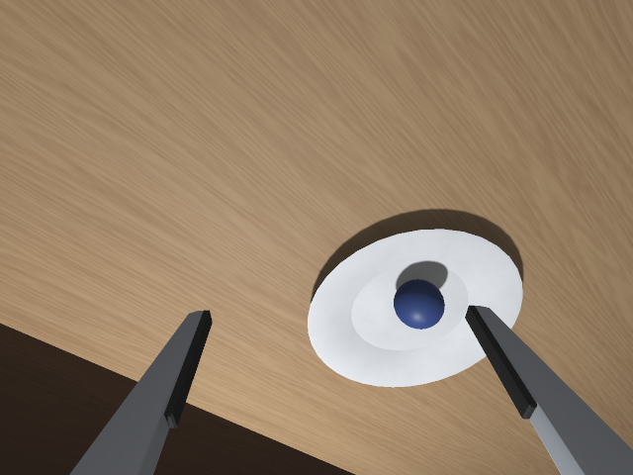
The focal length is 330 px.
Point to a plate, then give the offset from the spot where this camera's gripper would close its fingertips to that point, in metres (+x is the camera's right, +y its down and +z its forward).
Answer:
[370, 321], offset (0.045, 0.057, 0.213)

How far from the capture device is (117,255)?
27.8cm

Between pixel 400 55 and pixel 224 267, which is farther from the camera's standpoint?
pixel 224 267

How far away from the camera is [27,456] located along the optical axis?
1670 mm

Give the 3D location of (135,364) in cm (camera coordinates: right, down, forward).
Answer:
(-19.3, 13.5, 35.0)

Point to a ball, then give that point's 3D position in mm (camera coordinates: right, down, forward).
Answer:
(418, 304), at (83, 54, 268)

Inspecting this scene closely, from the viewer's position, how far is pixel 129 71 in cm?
20.8

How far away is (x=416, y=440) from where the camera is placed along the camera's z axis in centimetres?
45.7

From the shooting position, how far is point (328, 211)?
0.266 metres

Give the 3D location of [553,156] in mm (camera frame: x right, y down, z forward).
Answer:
(180, -61, 250)

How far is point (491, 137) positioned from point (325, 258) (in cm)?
15.9

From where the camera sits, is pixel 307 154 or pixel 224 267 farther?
pixel 224 267

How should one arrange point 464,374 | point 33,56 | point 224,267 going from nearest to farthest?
point 33,56, point 224,267, point 464,374

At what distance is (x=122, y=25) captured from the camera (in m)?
0.195

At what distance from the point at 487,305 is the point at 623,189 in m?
0.143

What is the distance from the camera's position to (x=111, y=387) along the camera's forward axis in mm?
1416

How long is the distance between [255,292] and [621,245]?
335 millimetres

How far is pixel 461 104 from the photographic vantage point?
22.7 cm

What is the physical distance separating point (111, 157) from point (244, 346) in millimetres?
215
